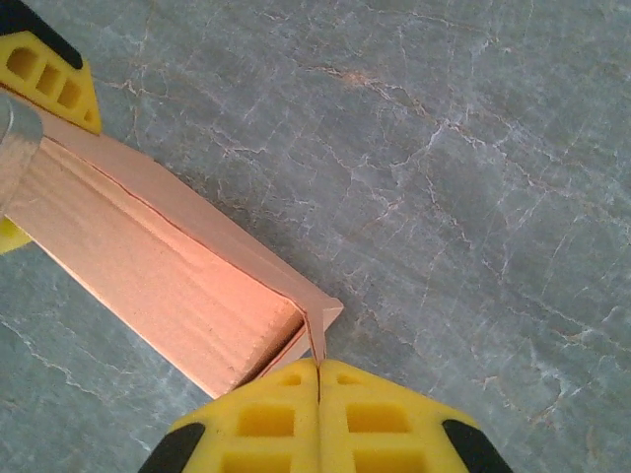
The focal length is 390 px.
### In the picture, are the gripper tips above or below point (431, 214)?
below

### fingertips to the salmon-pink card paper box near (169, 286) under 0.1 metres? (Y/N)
Y

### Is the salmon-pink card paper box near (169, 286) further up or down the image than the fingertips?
up

